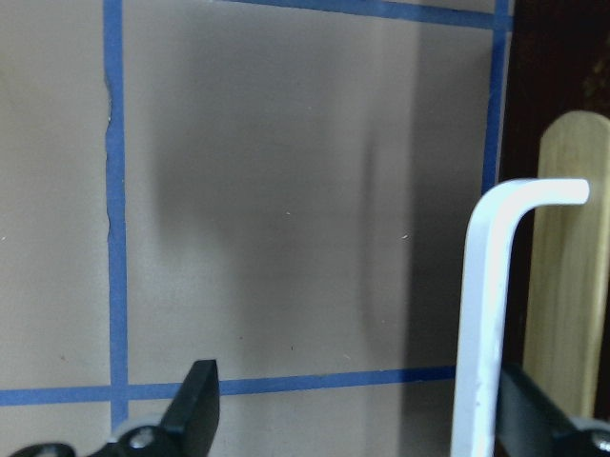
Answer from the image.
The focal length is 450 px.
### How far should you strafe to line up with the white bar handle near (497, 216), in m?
Estimate: 0.050 m to the right.

